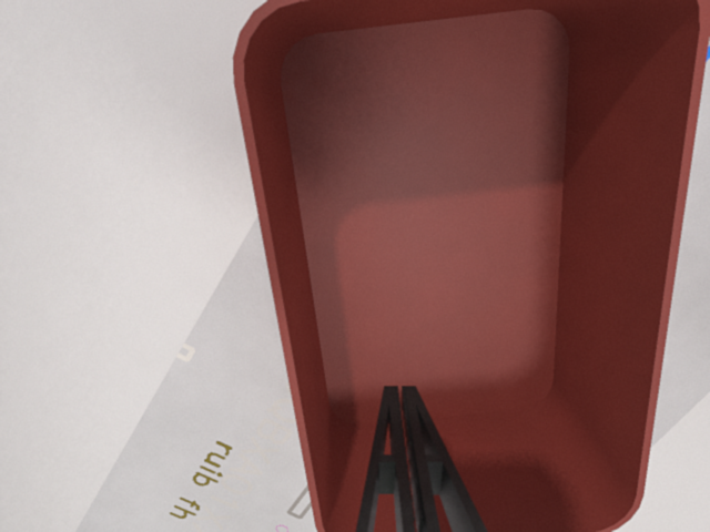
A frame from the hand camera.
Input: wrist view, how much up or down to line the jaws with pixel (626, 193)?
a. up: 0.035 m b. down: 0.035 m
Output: a
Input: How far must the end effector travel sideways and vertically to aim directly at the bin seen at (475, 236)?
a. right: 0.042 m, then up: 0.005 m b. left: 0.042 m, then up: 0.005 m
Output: a
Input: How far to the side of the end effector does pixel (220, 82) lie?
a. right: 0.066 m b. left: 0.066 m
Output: b
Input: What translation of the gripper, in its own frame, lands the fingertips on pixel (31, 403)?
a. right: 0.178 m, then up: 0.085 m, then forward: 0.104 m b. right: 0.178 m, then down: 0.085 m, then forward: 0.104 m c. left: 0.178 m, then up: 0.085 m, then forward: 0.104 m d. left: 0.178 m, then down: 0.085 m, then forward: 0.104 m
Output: d
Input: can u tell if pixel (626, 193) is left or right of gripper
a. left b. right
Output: b
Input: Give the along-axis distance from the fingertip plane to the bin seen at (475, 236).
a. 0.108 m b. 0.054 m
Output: a
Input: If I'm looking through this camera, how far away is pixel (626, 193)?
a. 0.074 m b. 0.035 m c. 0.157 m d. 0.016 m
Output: c
